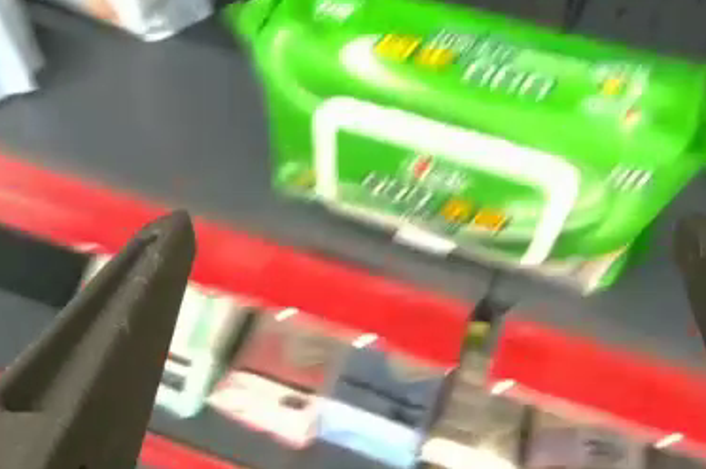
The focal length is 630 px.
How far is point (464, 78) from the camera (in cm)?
25.7
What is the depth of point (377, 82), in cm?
25.8
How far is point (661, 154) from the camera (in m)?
0.238
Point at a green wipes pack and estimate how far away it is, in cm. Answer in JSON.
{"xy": [479, 121], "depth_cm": 25.3}
